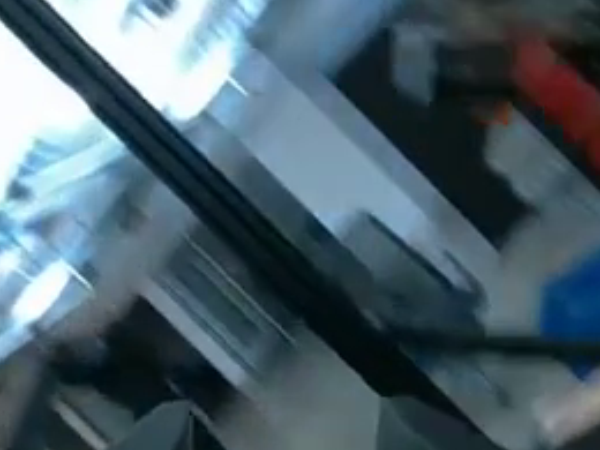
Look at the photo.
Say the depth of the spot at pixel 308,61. 495 cm
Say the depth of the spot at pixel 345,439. 423 cm
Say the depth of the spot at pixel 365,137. 488 cm
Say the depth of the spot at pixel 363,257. 372 cm
